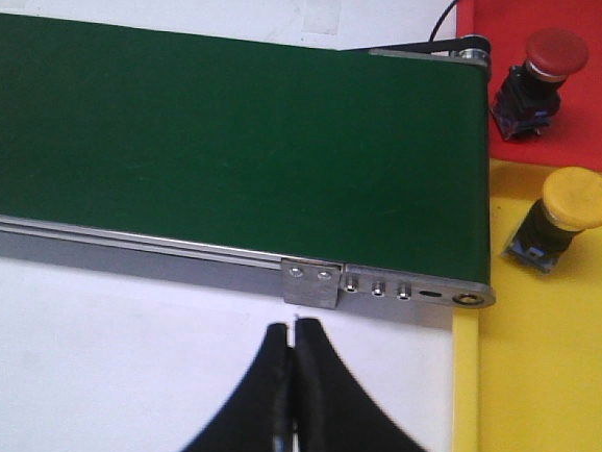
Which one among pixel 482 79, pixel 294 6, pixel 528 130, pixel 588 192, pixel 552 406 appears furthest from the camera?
pixel 294 6

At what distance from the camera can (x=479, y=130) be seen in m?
0.312

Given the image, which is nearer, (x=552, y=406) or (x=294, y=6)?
(x=552, y=406)

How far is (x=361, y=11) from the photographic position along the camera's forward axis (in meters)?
0.455

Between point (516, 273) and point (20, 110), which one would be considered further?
point (516, 273)

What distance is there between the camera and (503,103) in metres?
0.384

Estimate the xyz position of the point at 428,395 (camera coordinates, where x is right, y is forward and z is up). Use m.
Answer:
(0.076, 0.310, -0.101)

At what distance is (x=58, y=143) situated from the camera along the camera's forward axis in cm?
30.6

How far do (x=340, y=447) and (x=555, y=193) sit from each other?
0.259 m

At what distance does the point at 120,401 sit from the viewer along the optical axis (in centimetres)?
30.9

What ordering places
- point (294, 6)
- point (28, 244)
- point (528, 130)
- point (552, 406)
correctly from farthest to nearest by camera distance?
point (294, 6) → point (528, 130) → point (28, 244) → point (552, 406)

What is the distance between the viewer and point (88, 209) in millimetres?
286

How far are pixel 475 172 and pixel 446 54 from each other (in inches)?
3.82

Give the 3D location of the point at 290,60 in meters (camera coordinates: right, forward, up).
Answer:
(-0.007, 0.334, 0.108)

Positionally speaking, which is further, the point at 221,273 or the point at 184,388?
the point at 221,273

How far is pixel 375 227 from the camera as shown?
28.2cm

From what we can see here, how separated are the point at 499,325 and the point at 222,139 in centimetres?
20.8

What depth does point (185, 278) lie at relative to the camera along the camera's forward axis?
343 mm

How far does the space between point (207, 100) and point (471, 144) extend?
6.40 inches

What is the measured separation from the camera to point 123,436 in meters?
0.300

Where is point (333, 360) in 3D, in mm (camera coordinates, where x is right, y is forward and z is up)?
(6, 93, -24)

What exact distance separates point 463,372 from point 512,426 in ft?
0.151

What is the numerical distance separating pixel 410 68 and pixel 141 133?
17.5cm
